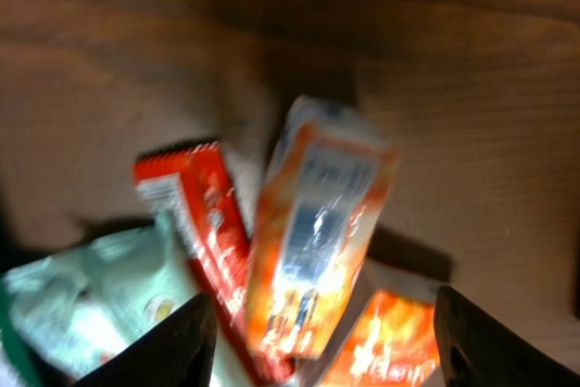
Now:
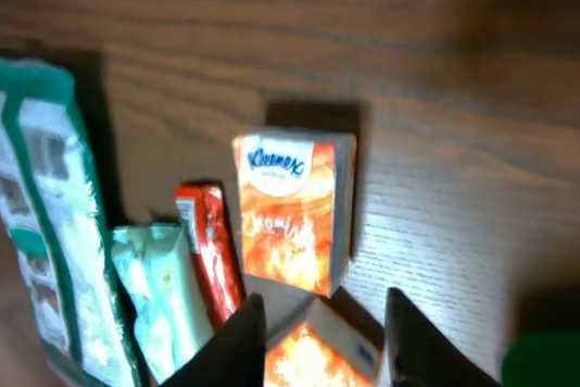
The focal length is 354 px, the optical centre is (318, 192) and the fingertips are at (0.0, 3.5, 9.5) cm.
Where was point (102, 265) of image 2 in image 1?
out of view
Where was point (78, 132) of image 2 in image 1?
out of view
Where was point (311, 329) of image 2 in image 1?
[387, 294]
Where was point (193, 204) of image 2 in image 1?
[176, 183]
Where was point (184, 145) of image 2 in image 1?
[137, 93]
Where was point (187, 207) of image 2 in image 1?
[164, 190]
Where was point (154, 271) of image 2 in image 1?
[134, 306]
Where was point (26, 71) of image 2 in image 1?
out of view
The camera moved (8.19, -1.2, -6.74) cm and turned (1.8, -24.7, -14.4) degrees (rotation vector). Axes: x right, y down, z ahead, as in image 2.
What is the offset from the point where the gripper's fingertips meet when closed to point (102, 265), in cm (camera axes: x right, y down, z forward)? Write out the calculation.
Same point in image 1: out of view, so can't triangulate
Estimated depth ≈ 24.1 cm
Right of the camera ≈ -14.9 cm
Down from the camera ≈ 5.1 cm
From the fingertips = (right, down, depth) - fingertips = (-14.9, 5.1, 24.1) - (0.0, 3.5, 9.5) = (-14.9, 1.6, 14.6) cm
If I closed now, would that point be between the fingertips? no
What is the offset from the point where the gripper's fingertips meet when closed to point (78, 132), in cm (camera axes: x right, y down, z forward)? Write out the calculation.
Same point in image 1: out of view, so can't triangulate
Estimated depth ≈ 20.5 cm
Right of the camera ≈ -14.1 cm
Down from the camera ≈ -3.5 cm
From the fingertips = (right, down, depth) - fingertips = (-14.1, -3.5, 20.5) - (0.0, 3.5, 9.5) = (-14.1, -7.0, 11.0) cm
If I closed now, would that point be between the fingertips? no
